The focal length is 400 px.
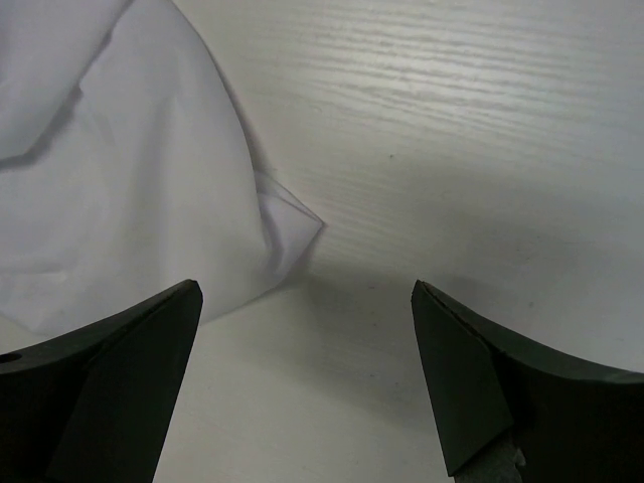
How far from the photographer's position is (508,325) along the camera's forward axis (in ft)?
0.626

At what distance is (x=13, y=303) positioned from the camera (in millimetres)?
293

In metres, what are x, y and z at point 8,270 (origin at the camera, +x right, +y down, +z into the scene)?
(-0.230, 0.017, 0.286)

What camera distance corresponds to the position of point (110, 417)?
0.283 feet

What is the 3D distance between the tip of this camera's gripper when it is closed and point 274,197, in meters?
0.077

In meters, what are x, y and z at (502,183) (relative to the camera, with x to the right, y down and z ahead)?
(0.081, -0.029, 0.176)

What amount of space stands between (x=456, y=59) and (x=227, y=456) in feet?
0.895

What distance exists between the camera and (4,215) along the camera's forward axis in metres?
0.273

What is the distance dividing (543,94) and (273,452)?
0.821 feet

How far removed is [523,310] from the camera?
0.614 feet

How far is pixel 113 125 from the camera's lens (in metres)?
0.229

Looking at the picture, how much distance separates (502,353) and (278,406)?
19.1 centimetres

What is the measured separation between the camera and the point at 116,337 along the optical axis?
0.294 feet

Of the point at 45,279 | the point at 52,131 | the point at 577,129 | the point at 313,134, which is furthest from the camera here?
the point at 45,279

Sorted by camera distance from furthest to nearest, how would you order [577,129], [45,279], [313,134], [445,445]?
[45,279], [313,134], [577,129], [445,445]

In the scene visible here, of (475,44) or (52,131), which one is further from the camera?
(52,131)

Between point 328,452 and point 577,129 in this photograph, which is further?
point 328,452

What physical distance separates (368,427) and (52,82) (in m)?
0.278

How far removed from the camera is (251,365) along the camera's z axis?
9.53 inches

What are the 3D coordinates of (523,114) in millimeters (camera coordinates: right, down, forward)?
(86, -57, 167)

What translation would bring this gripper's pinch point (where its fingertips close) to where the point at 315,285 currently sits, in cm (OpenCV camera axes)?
(0.3, 0.4, 6.7)

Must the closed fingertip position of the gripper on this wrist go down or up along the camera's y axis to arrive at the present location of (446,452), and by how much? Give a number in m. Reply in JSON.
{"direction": "down", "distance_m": 0.041}

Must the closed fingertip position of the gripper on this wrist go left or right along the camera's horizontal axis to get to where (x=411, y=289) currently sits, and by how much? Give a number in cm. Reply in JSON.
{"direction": "right", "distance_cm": 5.1}

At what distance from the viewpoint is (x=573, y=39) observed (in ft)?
0.512

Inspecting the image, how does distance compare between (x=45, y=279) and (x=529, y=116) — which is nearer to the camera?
(x=529, y=116)

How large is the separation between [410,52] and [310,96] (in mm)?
50

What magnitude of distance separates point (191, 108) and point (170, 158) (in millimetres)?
31
